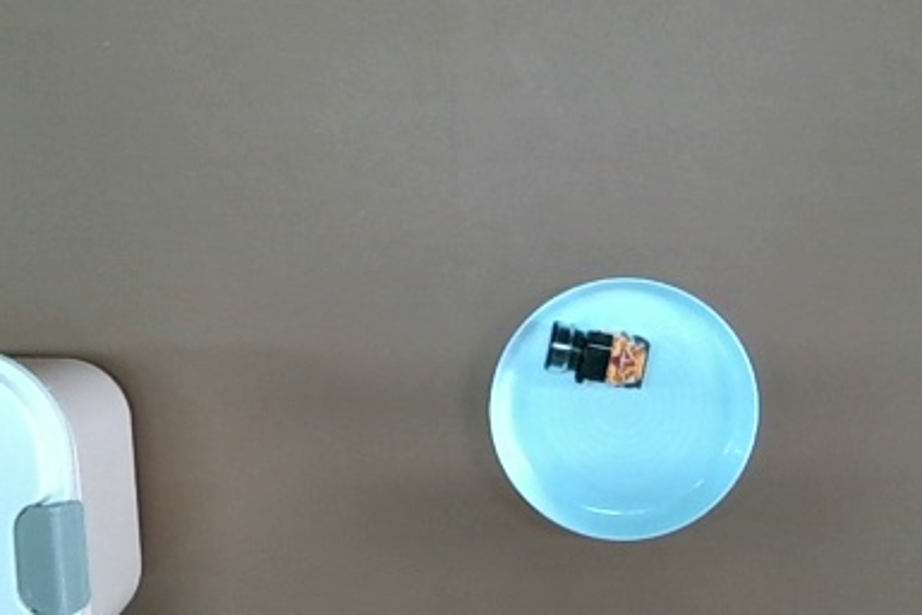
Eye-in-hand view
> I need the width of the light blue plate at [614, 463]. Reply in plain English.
Just about 18.3 centimeters.
